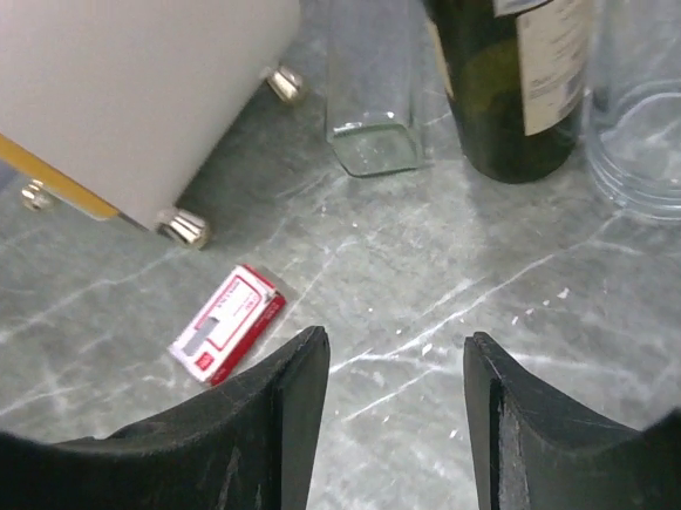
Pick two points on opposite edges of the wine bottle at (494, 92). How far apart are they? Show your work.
Real size ≈ 6.7 cm
Edges: (447, 92), (581, 92)
Size in pixels = 581 - 447 = 134 px
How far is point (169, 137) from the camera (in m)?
0.271
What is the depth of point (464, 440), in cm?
26.9
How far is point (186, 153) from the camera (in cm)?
28.8
